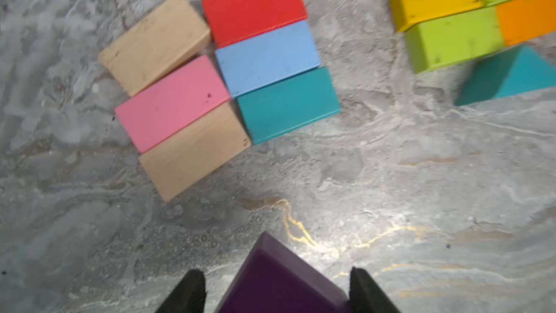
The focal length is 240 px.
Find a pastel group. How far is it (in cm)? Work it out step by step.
Position in the image: (178, 117)
Edge pixels: (121, 123), (309, 26)
Span in pixels = sqrt((309 - 121)**2 + (123 - 26)**2) = 212 px
True span ~ 12.4 cm
Depth = focal length * true span / span in pixels = 240 * 12.4 / 212 = 14.0 cm
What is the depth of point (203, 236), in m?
0.155
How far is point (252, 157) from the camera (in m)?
0.161
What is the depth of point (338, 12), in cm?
17.0
